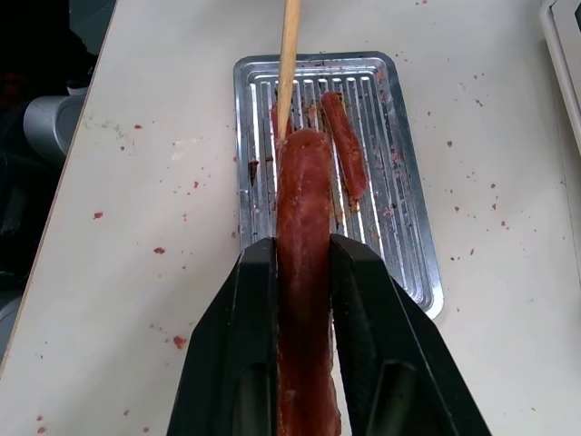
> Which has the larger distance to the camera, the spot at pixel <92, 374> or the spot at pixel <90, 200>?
the spot at pixel <90, 200>
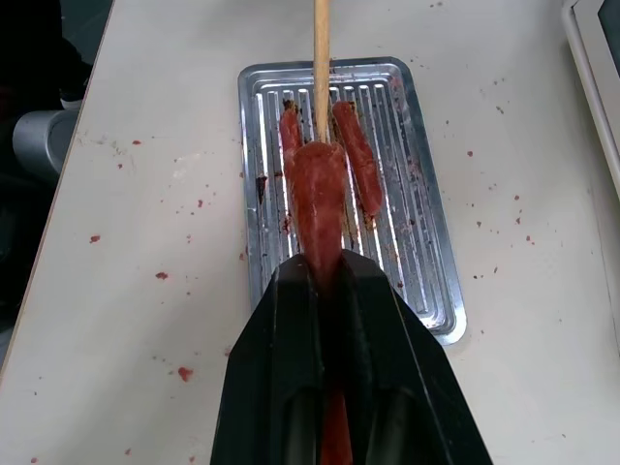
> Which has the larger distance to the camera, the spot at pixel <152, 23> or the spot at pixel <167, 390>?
the spot at pixel <152, 23>
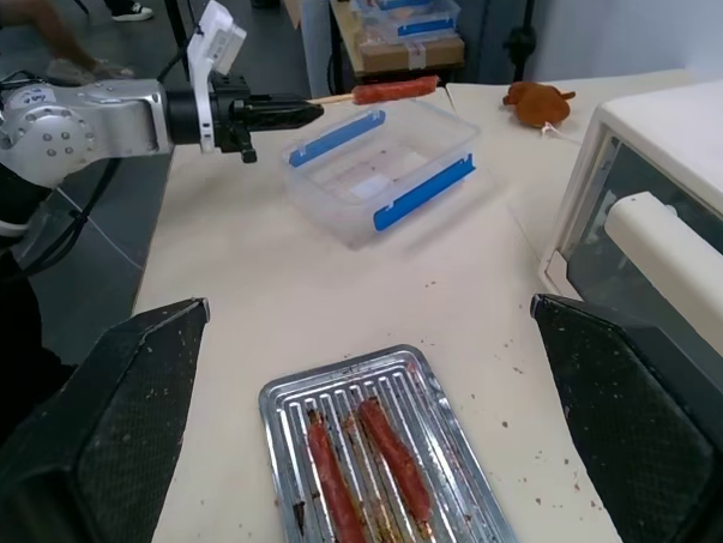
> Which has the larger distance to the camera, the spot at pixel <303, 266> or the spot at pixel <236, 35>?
the spot at pixel <303, 266>
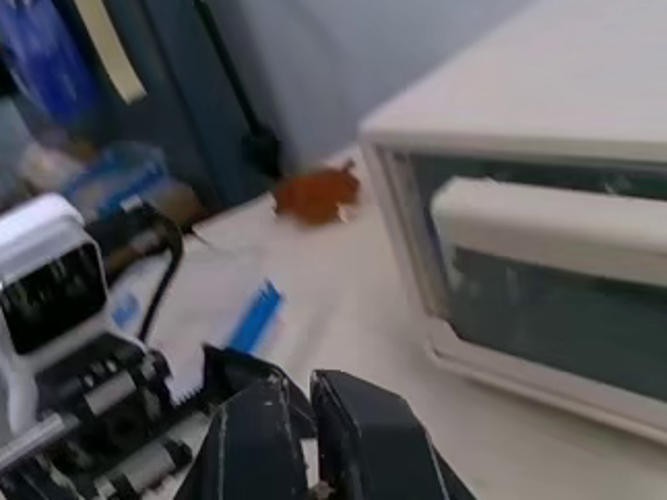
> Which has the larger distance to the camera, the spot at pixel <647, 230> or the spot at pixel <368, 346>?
the spot at pixel <368, 346>
